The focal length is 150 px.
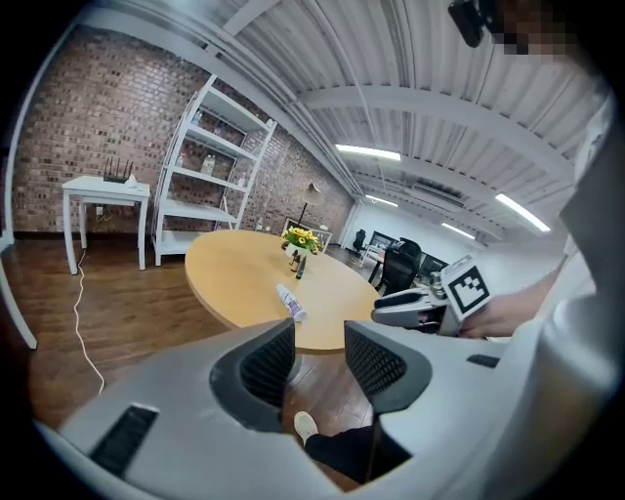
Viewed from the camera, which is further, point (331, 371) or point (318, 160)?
point (318, 160)

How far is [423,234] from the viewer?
4.74 meters

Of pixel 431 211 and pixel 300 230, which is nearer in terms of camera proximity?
pixel 300 230

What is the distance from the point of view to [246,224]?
2665 millimetres

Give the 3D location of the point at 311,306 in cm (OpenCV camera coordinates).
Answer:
(-1.5, 20.2, 47.5)

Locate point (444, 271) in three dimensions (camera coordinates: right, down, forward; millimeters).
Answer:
(217, 43, 199)

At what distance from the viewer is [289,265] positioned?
736 millimetres

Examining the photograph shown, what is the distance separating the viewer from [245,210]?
253.0 centimetres

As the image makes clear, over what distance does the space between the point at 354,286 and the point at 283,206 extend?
289.7 cm

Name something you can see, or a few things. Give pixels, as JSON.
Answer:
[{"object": "light shoe", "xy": [304, 426]}]

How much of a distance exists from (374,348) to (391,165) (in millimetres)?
3721

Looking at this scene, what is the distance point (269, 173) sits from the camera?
259.5 cm

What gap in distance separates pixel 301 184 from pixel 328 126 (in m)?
1.48

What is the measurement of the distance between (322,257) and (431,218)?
5.49m

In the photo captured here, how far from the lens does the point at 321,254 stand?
1.21m

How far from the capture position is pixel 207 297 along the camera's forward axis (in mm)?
317

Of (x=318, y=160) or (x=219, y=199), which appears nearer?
(x=219, y=199)

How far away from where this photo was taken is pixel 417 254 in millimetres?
1177
